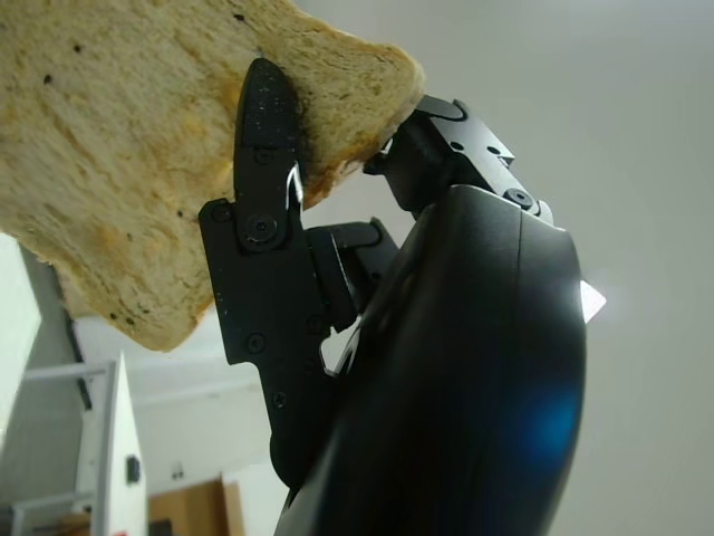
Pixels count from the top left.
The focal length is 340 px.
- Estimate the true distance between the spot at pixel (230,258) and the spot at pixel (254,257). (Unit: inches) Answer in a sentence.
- The distance of the spot at pixel (230,258) from the spot at pixel (254,257) is about 0.2 inches.
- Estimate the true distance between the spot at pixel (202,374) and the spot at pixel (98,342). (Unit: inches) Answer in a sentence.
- The distance of the spot at pixel (202,374) from the spot at pixel (98,342) is about 32.9 inches.
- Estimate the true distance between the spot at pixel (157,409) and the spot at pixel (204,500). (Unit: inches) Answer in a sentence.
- The distance of the spot at pixel (157,409) from the spot at pixel (204,500) is about 28.4 inches.
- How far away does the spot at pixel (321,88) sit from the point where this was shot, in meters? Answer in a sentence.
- The distance between the lens and the spot at pixel (321,88) is 0.099 meters.
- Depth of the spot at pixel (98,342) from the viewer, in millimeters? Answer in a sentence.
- The spot at pixel (98,342) sits 2601 millimeters from the camera.
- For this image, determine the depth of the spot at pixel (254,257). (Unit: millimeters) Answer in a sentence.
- The camera sees the spot at pixel (254,257) at a depth of 75 millimeters.
